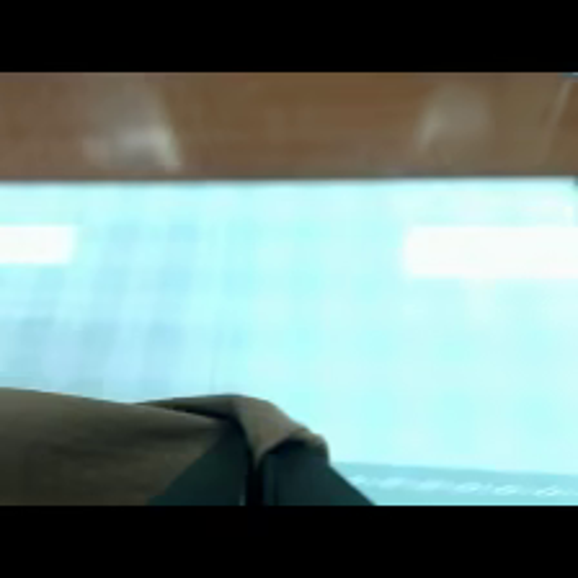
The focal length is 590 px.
### Measure pixel 310,220 to pixel 476,458, straight line. In inches, please. Tell me briefly.
Straight line: 13.4 inches.

### Please tell me the depth of pixel 274,298 as seen from the camera. In inches, please. Tell me briefly.
About 27.1 inches from the camera.

### Tell me the distance from the viewpoint to pixel 476,458. In inches, please. Tell me briefly.
22.3 inches.

### For this image, determine the depth of pixel 310,220. In inches, please. Tell me briefly.
About 29.1 inches.

### How far does pixel 349,310 lie from the point of view of this shot in inches? Answer in a sentence.
Pixel 349,310 sits about 26.3 inches away.

### Where along the depth axis is pixel 442,256, counting from the camera in inches? Answer in a sentence.
It's roughly 27.0 inches from the lens.

### How far does pixel 458,344 lie from the point of view of this shot in inches? Tell me briefly.
About 24.9 inches.

### So how far away from us is pixel 274,328 in this picture in inches? Answer in a sentence.
It's roughly 26.3 inches from the lens.

